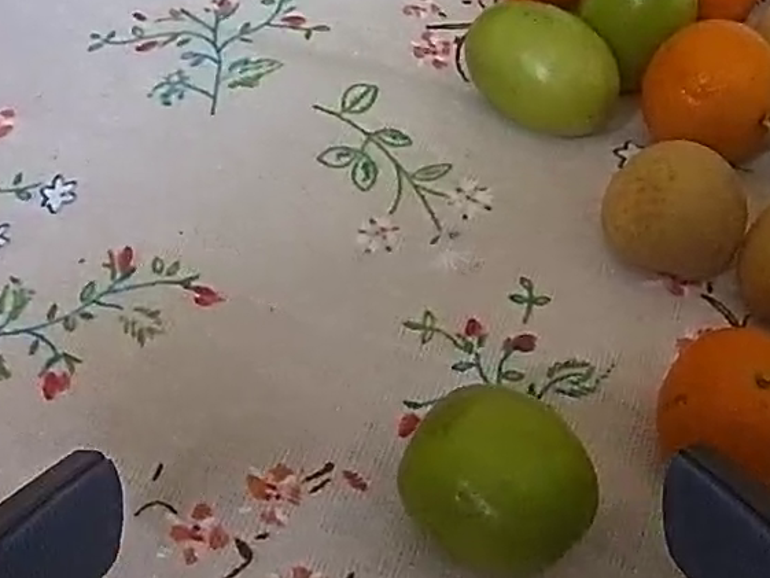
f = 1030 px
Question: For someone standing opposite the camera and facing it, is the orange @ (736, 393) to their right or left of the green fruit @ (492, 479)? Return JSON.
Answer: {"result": "left"}

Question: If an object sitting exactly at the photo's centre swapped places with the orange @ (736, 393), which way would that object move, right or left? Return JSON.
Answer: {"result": "right"}

